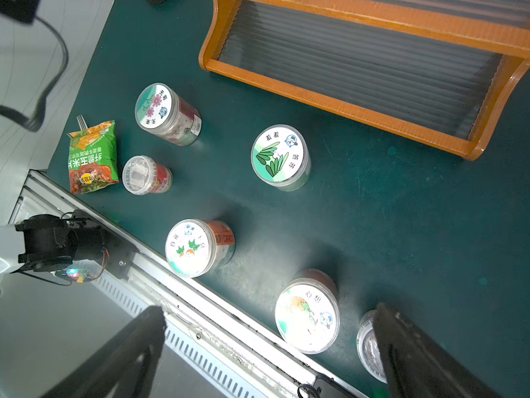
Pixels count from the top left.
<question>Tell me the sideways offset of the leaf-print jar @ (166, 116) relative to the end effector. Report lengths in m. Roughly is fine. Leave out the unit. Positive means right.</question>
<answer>-0.18</answer>
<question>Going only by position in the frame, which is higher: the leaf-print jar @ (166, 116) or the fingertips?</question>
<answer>the leaf-print jar @ (166, 116)</answer>
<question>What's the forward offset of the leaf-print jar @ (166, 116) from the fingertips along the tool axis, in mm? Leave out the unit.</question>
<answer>335</answer>
